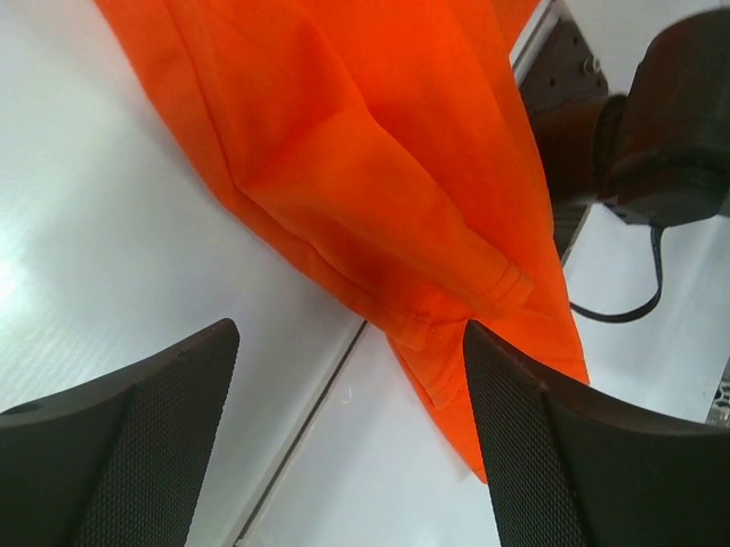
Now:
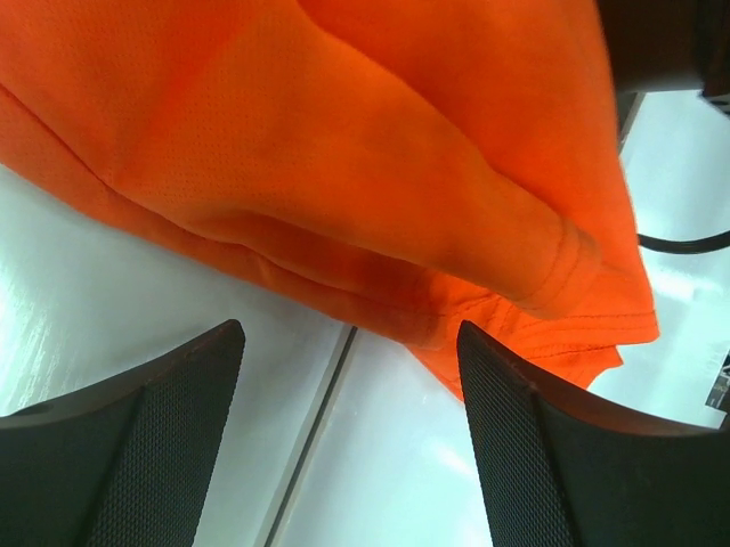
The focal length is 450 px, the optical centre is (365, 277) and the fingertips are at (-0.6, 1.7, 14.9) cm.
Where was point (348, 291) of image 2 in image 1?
[366, 290]
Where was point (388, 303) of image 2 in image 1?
[390, 305]
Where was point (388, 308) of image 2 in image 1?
[390, 309]
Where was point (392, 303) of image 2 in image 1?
[393, 306]
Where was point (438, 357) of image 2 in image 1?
[418, 358]
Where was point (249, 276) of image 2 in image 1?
[302, 265]
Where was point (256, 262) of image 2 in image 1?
[309, 255]
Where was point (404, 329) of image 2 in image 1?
[398, 328]
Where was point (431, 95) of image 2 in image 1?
[433, 174]
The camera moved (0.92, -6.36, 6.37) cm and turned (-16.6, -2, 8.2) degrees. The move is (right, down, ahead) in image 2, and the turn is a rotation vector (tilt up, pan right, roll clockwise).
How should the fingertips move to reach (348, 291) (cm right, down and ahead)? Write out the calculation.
Match in image 1: (366, 290)
Lens distortion: small
Corrected for the turn = (366, 290) rotated by (16.6, 2, -8.2) degrees = (374, 156)
Parallax in y = 156 − 291 = -135 px
Pixels from centre = 156 − 277 = -121 px
Depth = (focal length × move down − pixels from centre × move ahead) / parallax = (450 × (-6.36) − (-121) × 6.37) / (-135) = (-2862 − (-770.77)) / (-135) = -2091.23 / (-135) = 15.5 cm
Right of the camera = (x − centre x) × depth / focal length = (348 − 365) × 15.5 / 450 = -0.6 cm
Down from the camera = (y − centre y) × depth / focal length = (291 − 277) × 15.5 / 450 = 0.5 cm
From the fingertips = (right, down, depth) − fingertips = (-0.6, 0.5, 15.5) − (-0.6, 1.7, 14.9) = (0.0, -1.2, 0.6) cm
If I closed now, would that point be between the fingertips? maybe
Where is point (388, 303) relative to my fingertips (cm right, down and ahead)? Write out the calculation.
Match in image 1: (390, 305)
Lens distortion: small
Corrected for the turn = (390, 305) rotated by (16.6, 2, -8.2) degrees = (401, 168)
Parallax in y = 168 − 303 = -135 px
Pixels from centre = 168 − 277 = -109 px
Depth = (focal length × move down − pixels from centre × move ahead) / parallax = (450 × (-6.36) − (-109) × 6.37) / (-135) = (-2862 − (-694.33)) / (-135) = -2167.67 / (-135) = 16.1 cm
Right of the camera = (x − centre x) × depth / focal length = (388 − 365) × 16.1 / 450 = 0.8 cm
Down from the camera = (y − centre y) × depth / focal length = (303 − 277) × 16.1 / 450 = 0.9 cm
From the fingertips = (right, down, depth) − fingertips = (0.8, 0.9, 16.1) − (-0.6, 1.7, 14.9) = (1.4, -0.8, 1.2) cm
If I closed now, would that point be between the fingertips? maybe
